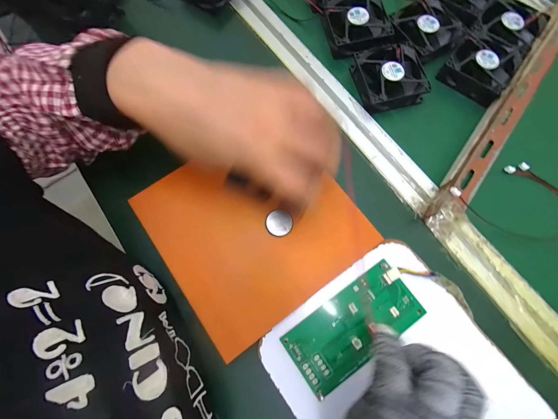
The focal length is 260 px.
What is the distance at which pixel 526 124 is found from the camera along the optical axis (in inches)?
17.07

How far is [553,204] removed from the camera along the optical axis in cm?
39.8

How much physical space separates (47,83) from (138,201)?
126mm

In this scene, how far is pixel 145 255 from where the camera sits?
0.296 m

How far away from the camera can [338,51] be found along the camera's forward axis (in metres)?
0.358

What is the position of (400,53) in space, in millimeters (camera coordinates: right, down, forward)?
(158, -203, 336)

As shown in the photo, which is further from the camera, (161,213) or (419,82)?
(419,82)

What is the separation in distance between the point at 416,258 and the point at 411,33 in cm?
30.7

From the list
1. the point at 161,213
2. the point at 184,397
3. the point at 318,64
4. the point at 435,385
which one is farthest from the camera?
the point at 318,64

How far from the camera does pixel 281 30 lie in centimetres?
38.0

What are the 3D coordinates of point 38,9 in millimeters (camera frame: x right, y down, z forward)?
(-339, -282, 363)

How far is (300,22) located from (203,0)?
0.483 feet

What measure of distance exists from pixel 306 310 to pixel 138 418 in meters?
0.157

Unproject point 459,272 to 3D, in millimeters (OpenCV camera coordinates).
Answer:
(202, 69, 290)

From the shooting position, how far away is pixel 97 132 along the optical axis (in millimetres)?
232

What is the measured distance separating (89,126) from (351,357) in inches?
12.55

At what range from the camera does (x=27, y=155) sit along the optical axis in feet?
0.741

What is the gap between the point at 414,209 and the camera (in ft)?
1.007

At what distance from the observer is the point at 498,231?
441mm

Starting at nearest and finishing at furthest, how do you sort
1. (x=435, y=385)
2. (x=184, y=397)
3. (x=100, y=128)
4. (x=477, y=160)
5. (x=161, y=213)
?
(x=435, y=385), (x=184, y=397), (x=100, y=128), (x=161, y=213), (x=477, y=160)

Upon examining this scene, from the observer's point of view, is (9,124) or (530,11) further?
(530,11)

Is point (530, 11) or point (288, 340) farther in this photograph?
point (530, 11)

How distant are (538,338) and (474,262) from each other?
9.3cm
